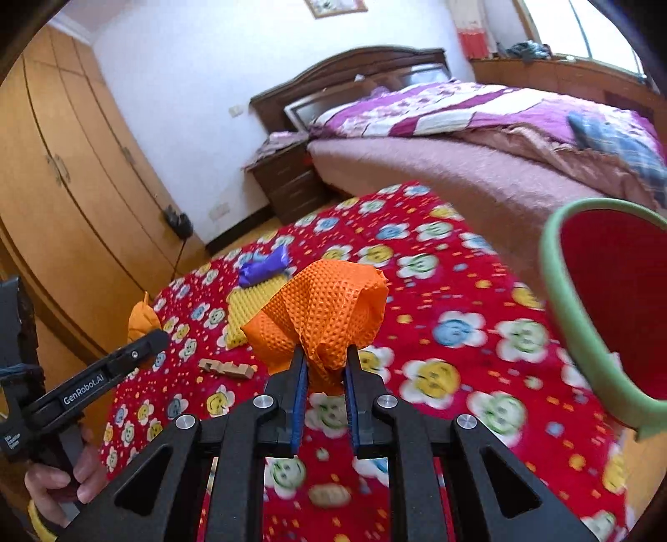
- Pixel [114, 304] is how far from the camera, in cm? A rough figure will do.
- 63 cm
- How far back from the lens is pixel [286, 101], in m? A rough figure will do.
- 1.61 m
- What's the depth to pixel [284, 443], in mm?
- 63 mm
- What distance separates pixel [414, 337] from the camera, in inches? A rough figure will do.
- 7 in
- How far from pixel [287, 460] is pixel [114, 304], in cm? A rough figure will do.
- 83 cm
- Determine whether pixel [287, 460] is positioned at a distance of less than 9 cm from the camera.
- no
